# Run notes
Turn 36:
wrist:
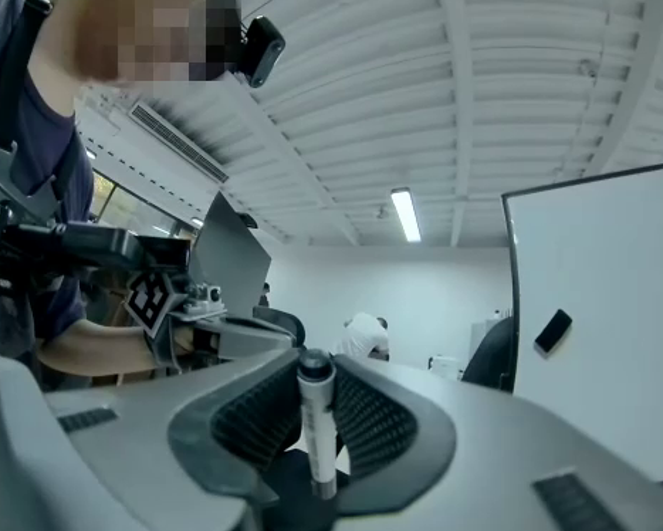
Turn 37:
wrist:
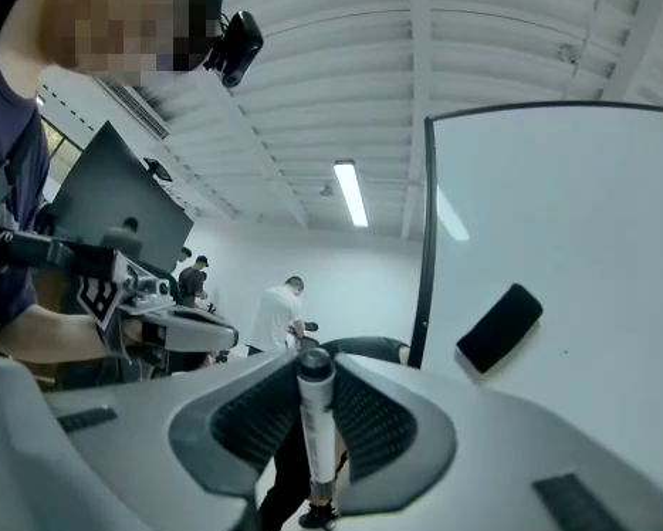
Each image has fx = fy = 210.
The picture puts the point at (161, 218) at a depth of 1.19 m.
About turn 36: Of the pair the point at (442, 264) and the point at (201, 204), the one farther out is the point at (201, 204).
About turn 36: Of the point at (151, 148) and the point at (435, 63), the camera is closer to the point at (435, 63).
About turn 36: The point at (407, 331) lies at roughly 3.38 m from the camera.
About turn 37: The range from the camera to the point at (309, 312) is 3.44 m.
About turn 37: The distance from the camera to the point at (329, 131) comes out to 1.92 m.
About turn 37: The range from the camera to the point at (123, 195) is 0.79 m.
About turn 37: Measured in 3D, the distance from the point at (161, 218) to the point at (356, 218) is 2.16 m.
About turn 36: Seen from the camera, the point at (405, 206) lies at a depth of 2.22 m.
